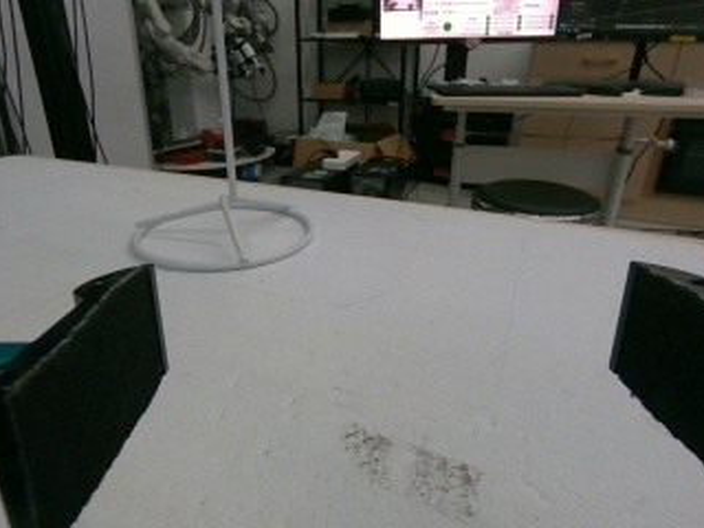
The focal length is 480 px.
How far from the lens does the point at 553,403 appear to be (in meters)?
0.196

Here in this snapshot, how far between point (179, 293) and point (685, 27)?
71.27 inches

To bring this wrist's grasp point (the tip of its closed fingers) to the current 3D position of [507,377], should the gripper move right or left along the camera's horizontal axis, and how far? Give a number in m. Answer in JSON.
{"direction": "right", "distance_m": 0.063}

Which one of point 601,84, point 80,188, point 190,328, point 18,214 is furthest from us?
point 601,84

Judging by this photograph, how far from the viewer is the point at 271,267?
313 mm

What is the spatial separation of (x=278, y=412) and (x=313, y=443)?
0.86 inches

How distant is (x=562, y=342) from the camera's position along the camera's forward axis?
0.237m

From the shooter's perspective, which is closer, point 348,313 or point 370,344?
point 370,344

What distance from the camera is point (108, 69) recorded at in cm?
197.5

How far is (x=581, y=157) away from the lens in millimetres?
1772

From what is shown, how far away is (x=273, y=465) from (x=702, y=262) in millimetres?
319

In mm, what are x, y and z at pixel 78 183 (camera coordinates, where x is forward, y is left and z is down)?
(499, 293, -86)

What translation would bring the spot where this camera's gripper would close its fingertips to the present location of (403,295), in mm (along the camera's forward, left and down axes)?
(167, -25, 12)

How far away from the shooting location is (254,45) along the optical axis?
309.8 centimetres

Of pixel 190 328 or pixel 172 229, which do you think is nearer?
pixel 190 328

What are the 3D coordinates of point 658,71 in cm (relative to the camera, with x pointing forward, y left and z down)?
(211.2, -133.3, -83.8)

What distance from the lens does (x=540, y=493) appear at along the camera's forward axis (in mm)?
156

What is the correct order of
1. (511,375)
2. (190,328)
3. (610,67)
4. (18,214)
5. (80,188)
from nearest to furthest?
(511,375)
(190,328)
(18,214)
(80,188)
(610,67)

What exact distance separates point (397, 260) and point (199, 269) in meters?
0.131

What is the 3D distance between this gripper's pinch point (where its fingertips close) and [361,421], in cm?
9.1

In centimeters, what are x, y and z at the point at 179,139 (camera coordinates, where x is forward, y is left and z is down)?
(289.7, 106.3, -76.4)

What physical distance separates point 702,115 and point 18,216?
1.572 meters

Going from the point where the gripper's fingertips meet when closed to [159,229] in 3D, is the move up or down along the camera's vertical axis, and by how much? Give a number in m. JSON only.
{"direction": "up", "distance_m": 0.034}

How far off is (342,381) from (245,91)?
11.476ft

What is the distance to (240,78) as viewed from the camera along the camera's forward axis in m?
3.155

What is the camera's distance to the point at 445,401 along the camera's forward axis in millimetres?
197

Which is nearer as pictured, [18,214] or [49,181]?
[18,214]
